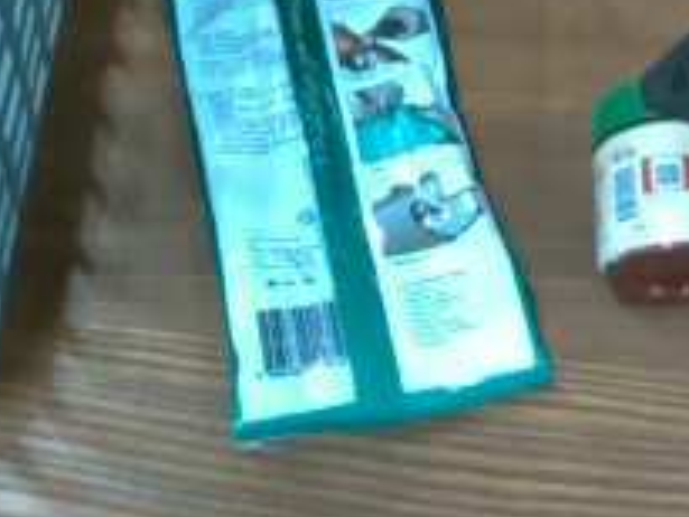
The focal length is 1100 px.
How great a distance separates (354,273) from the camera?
48.7cm

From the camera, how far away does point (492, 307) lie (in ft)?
1.573

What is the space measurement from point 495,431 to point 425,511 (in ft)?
0.152

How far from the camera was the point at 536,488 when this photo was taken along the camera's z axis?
0.467m

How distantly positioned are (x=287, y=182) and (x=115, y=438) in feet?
0.444

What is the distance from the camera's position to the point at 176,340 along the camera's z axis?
49.2cm

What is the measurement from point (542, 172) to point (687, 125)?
87mm

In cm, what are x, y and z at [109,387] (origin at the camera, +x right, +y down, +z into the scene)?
(-10.2, 5.6, 48.4)

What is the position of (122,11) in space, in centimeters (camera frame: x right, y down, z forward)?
(-11.4, -12.8, 56.0)

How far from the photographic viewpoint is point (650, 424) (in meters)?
0.477

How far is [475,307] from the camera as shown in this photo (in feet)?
1.573

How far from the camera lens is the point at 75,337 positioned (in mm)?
492

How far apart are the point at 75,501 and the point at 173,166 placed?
0.160m

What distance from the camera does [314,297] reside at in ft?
1.583

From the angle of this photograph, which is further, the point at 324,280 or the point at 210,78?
the point at 210,78

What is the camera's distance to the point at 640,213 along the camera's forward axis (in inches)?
17.50

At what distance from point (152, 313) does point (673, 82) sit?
24.8 centimetres

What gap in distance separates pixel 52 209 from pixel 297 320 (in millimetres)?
133

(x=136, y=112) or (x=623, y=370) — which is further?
(x=136, y=112)

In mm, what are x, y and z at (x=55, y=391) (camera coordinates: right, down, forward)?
(-125, 57, 483)

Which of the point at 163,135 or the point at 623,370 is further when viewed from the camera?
the point at 163,135
